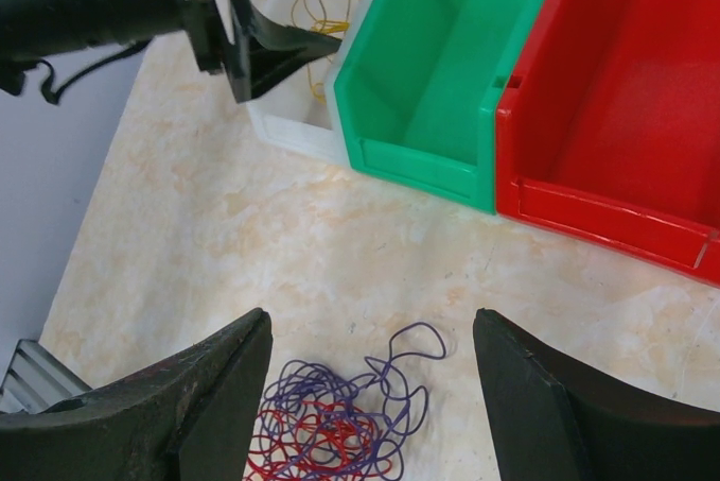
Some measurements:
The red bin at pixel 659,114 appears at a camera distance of 26.3 cm.
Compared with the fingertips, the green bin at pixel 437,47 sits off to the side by 4.4 cm to the right.
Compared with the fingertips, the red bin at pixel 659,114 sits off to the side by 16.2 cm to the right.
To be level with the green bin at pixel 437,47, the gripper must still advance 26.7 cm.
